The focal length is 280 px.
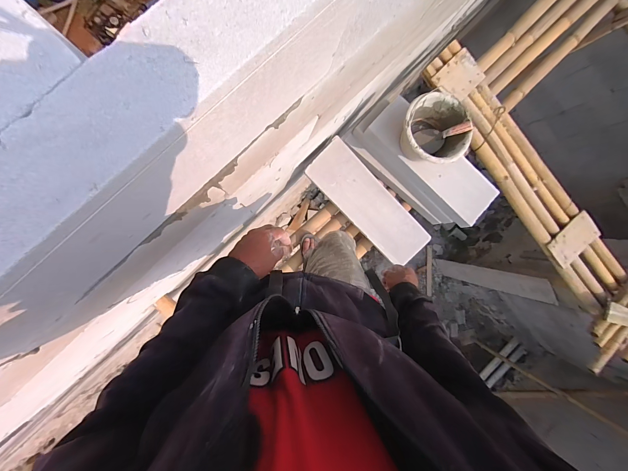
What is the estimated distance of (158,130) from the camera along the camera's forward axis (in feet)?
0.72

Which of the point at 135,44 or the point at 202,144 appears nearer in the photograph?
the point at 135,44

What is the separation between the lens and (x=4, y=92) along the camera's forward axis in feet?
0.67

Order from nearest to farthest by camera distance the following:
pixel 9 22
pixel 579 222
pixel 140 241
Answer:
pixel 9 22 → pixel 140 241 → pixel 579 222

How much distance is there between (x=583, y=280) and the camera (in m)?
1.53

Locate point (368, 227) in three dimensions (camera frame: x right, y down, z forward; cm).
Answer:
(23.5, -3.5, 123.0)

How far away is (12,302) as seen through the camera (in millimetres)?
252

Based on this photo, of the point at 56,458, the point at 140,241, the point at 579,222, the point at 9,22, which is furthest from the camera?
the point at 579,222

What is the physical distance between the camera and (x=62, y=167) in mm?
212

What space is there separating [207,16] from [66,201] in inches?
7.00

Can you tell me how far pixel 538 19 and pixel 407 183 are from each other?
1.19 m

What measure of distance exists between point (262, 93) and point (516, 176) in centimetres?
156.8

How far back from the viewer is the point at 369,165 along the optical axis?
1.34 m

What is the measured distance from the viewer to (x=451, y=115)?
3.422ft

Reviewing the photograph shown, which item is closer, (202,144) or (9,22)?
(9,22)

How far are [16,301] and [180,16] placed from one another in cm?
28.6

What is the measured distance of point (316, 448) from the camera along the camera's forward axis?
16.8 cm

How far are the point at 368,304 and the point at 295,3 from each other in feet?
1.45

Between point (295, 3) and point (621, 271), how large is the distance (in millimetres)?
2060

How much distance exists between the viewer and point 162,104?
8.65 inches

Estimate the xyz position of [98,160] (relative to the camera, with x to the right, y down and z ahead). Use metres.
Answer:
(-0.164, -0.057, 0.216)

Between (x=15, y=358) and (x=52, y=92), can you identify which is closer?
(x=52, y=92)

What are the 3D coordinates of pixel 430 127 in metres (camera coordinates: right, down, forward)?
(0.462, -0.426, 1.121)
